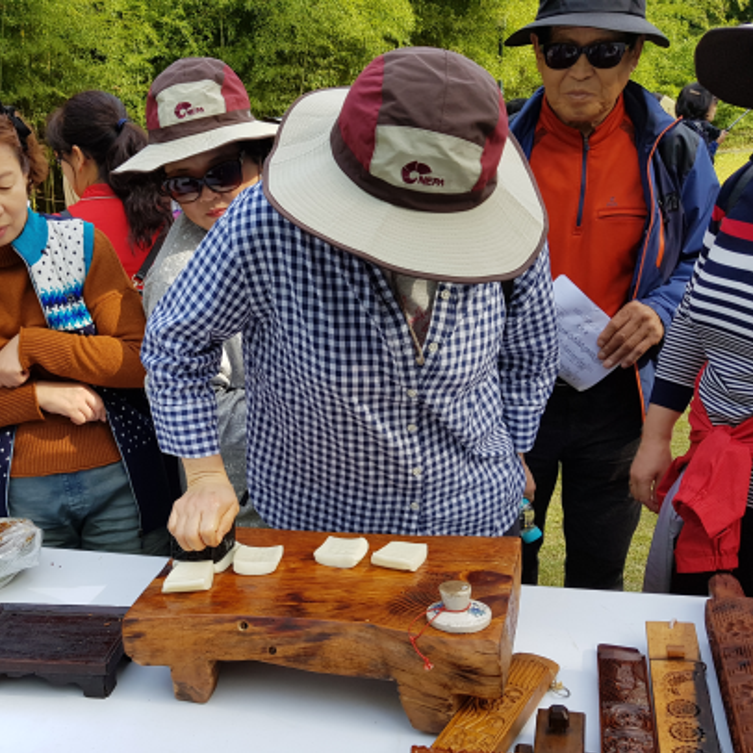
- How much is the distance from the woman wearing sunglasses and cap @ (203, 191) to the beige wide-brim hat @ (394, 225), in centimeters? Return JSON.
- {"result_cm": 68.2}
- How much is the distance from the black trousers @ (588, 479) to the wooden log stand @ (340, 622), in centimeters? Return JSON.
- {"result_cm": 106.8}
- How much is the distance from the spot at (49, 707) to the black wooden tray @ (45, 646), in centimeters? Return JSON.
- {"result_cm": 10.0}
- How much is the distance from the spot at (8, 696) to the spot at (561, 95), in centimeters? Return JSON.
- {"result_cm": 146.4}
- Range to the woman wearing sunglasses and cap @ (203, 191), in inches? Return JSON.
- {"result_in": 92.4}
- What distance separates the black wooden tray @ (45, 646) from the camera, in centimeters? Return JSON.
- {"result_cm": 194.7}
